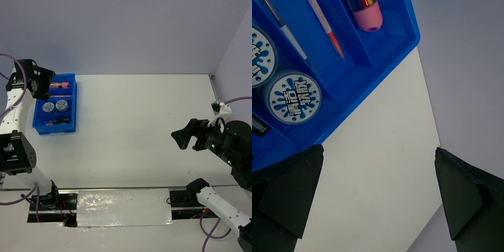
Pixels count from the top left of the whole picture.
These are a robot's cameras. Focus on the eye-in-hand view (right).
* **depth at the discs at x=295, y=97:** 24.7 centimetres
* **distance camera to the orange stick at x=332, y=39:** 31.7 centimetres
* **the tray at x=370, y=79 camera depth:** 31.4 centimetres
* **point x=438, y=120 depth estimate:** 61.5 centimetres
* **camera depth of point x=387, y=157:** 53.5 centimetres
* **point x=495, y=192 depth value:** 6.5 centimetres
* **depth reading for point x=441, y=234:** 89.4 centimetres
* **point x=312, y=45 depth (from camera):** 30.7 centimetres
